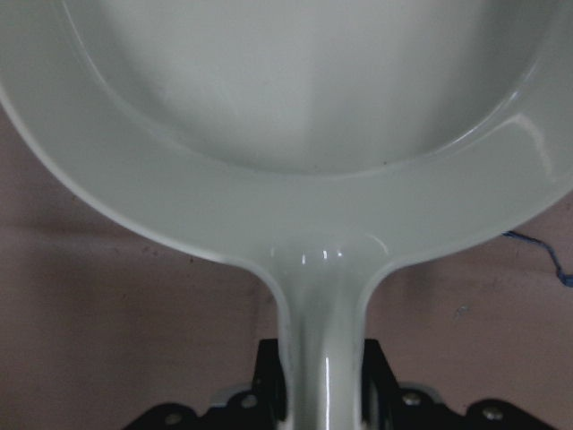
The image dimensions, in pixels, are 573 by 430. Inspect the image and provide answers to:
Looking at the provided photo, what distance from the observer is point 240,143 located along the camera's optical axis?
185 mm

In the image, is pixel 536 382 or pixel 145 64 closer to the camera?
pixel 145 64

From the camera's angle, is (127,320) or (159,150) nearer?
(159,150)

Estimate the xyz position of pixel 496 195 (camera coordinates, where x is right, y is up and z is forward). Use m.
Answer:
(0.077, 0.007, 0.153)

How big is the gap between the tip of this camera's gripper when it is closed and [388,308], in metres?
0.126

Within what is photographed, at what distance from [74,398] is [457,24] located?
33.2 cm

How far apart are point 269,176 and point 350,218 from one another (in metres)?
0.044

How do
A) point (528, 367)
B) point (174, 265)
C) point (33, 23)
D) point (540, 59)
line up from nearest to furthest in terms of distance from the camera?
point (33, 23), point (540, 59), point (174, 265), point (528, 367)

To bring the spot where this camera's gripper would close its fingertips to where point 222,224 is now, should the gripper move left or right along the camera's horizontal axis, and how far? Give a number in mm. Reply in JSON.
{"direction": "left", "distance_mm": 37}

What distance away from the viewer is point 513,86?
17.6 cm

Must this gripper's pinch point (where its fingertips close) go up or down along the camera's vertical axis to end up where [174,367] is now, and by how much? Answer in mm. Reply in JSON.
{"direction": "down", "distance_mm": 48}

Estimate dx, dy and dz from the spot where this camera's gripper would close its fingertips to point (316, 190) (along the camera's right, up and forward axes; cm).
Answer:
(0.1, 6.8, 2.2)

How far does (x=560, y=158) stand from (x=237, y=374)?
0.772ft

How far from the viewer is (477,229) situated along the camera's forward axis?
0.474 feet

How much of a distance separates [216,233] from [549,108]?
5.46 inches

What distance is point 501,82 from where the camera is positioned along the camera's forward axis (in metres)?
0.176

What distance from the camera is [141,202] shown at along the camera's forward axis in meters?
0.148

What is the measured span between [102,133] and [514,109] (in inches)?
6.55

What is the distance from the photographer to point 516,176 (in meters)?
0.156

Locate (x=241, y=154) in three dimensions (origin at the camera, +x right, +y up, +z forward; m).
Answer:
(-0.021, 0.027, 0.186)

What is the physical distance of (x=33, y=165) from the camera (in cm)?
23.6

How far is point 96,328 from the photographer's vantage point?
0.276 metres

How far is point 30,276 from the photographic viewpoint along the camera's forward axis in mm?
262

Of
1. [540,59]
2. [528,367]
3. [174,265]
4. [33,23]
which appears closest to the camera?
[33,23]

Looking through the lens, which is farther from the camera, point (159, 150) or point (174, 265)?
point (174, 265)

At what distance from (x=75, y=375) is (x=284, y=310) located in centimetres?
22.4

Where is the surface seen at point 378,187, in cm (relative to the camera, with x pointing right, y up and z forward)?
(3.8, 1.2, 17.8)
